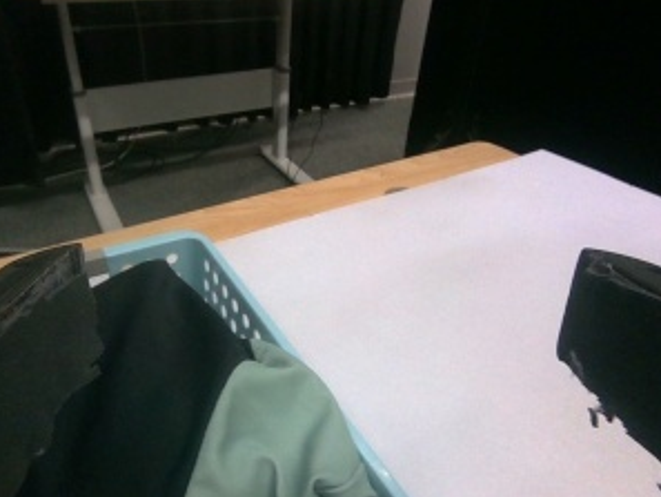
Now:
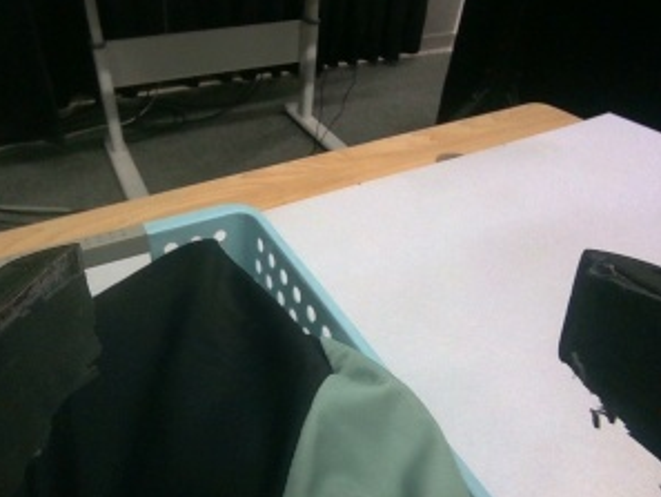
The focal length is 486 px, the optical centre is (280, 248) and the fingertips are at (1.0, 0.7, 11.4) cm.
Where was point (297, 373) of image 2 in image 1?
[219, 360]
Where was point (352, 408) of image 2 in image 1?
[262, 386]
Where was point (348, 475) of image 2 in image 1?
[255, 439]
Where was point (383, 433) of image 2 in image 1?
[289, 406]
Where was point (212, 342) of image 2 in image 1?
[153, 341]
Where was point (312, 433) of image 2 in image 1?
[225, 404]
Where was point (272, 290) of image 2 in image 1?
[217, 305]
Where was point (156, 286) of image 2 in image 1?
[109, 300]
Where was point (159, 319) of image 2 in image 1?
[109, 325]
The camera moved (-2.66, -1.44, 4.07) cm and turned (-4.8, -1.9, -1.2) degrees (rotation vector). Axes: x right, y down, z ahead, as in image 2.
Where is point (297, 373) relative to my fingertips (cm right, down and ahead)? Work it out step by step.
Same point in image 1: (219, 360)
Lens distortion: small
Corrected for the turn = (219, 360) rotated by (4.8, 1.9, 1.2) degrees = (234, 316)
Shift in x = 234 − 297 = -63 px
Pixels from centre = 234 − 280 = -46 px
Depth = (focal length × move right − pixels from centre × move ahead) / shift = (486 × (-2.66) − (-46) × 4.07) / (-63) = (-1292.76 − (-187.22)) / (-63) = -1105.54 / (-63) = 17.5 cm
Right of the camera = (x − centre x) × depth / focal length = (297 − 280) × 17.5 / 486 = 0.6 cm
Down from the camera = (y − centre y) × depth / focal length = (373 − 248) × 17.5 / 486 = 4.5 cm
From the fingertips = (right, down, depth) − fingertips = (0.6, 4.5, 17.5) − (1.0, 0.7, 11.4) = (-0.4, 3.8, 6.1) cm
Would the fingertips close on that exact spot? no
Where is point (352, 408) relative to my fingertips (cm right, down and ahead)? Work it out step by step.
Same point in image 1: (262, 386)
Lens distortion: small
Corrected for the turn = (262, 386) rotated by (4.8, 1.9, 1.2) degrees = (276, 343)
Shift in x = 276 − 352 = -76 px
Pixels from centre = 276 − 280 = -4 px
Depth = (focal length × move right − pixels from centre × move ahead) / shift = (486 × (-2.66) − (-4) × 4.07) / (-76) = (-1292.76 − (-16.28)) / (-76) = -1276.48 / (-76) = 16.8 cm
Right of the camera = (x − centre x) × depth / focal length = (352 − 280) × 16.8 / 486 = 2.5 cm
Down from the camera = (y − centre y) × depth / focal length = (408 − 248) × 16.8 / 486 = 5.5 cm
From the fingertips = (right, down, depth) − fingertips = (2.5, 5.5, 16.8) − (1.0, 0.7, 11.4) = (1.5, 4.8, 5.4) cm
Would the fingertips close on that exact spot? no
